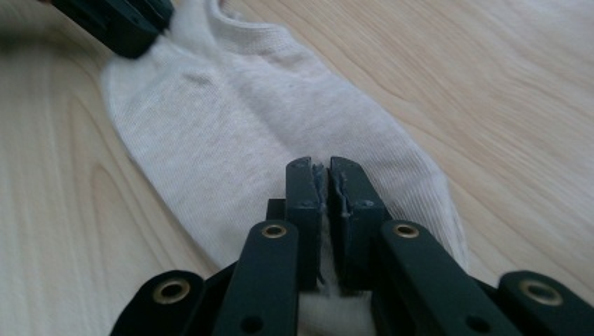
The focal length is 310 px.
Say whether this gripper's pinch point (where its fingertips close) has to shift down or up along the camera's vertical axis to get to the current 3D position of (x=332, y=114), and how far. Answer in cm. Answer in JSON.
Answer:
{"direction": "up", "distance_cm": 2.6}

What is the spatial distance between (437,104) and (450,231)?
0.067 m

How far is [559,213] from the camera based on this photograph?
0.351 feet

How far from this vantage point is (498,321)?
46mm

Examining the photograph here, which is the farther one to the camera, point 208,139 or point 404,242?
point 208,139

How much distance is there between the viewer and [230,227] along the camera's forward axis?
94 millimetres

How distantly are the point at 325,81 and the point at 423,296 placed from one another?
3.80 inches

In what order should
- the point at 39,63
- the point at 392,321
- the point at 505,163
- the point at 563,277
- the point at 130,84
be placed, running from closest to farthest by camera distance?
the point at 392,321 < the point at 563,277 < the point at 505,163 < the point at 130,84 < the point at 39,63

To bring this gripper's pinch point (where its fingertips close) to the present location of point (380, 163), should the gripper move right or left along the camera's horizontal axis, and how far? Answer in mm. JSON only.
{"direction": "right", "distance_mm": 19}

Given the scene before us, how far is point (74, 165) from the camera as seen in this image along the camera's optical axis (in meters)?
0.133

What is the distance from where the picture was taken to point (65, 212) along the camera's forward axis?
12.2 centimetres

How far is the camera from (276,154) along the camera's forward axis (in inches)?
4.23

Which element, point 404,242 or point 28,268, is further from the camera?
point 28,268

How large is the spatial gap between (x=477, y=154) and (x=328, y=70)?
7.1 centimetres

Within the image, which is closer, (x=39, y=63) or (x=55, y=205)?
(x=55, y=205)

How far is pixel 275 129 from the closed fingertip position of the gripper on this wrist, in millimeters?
27

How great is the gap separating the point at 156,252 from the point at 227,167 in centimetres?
4.2

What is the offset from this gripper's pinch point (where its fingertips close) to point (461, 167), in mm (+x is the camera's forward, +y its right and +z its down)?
(6, 56, -7)

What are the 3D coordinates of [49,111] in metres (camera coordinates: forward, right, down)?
(0.150, -0.123, -0.028)

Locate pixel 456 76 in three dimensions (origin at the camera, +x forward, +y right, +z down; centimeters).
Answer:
(14.1, 7.4, -4.3)

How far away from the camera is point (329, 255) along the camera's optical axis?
3.47 inches

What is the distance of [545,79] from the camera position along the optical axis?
0.137 meters

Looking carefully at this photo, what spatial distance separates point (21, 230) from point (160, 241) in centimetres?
5.8

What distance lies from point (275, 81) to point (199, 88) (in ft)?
0.109

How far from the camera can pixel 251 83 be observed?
13.0cm

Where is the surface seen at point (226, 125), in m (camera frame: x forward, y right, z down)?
(0.118, -0.027, -0.016)

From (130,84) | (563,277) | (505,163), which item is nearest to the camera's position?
(563,277)
